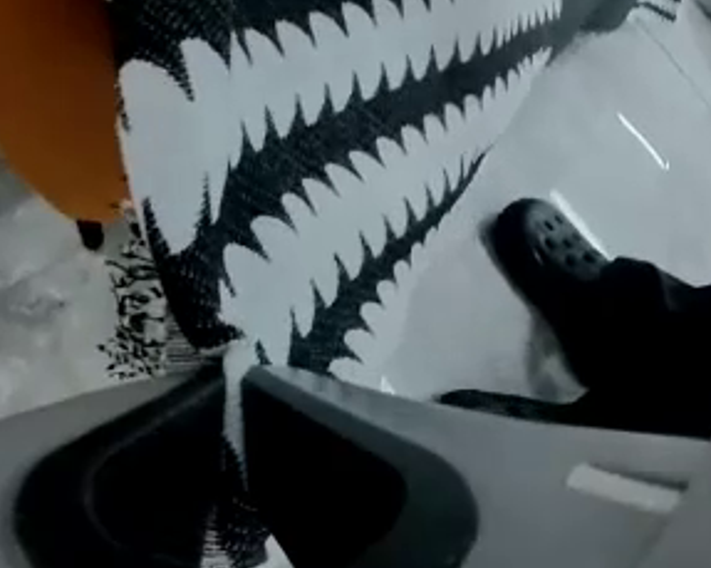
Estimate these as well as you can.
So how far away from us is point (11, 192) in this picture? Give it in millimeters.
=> Its depth is about 352 millimeters.
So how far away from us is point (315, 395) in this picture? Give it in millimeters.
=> Its depth is about 96 millimeters.
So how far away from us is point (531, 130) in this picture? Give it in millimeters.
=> Its depth is about 597 millimeters.
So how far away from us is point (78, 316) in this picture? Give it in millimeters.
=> Its depth is about 357 millimeters.
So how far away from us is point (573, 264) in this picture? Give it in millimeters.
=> Its depth is about 467 millimeters.
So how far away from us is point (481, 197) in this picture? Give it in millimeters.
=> Its depth is about 526 millimeters.
